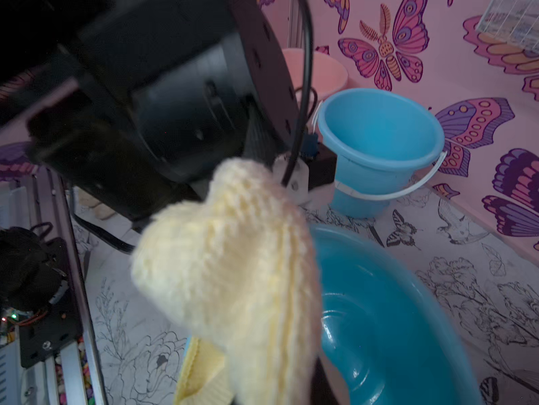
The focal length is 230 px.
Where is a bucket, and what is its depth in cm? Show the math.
Position in the image: (381, 132)
Endpoints: (374, 89), (392, 199)
Apparent size = √((392 − 374)² + (199 − 89)²) = 111 px
Actual size ≈ 21.8 cm
Depth = focal length × actual size / apparent size = 230 × 21.8 / 111 = 45.2 cm
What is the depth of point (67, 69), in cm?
8.4
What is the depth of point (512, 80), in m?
0.397
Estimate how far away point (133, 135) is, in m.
0.101
